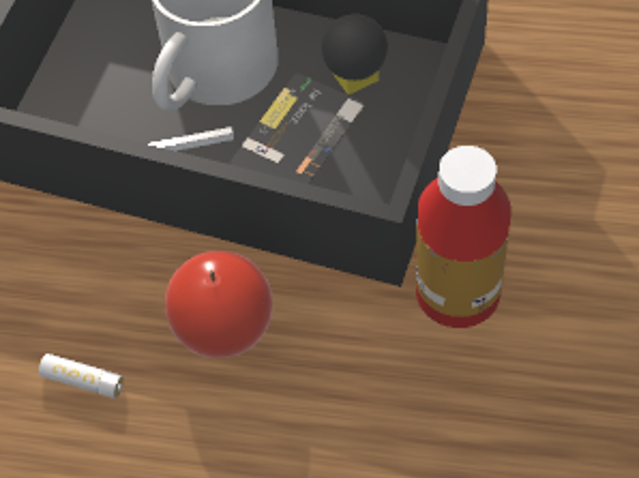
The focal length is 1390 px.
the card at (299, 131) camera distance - 36.3 inches
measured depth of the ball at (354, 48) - 34.6 inches
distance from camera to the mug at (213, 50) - 34.9 inches
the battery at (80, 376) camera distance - 32.5 inches
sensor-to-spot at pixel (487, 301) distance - 32.6 inches
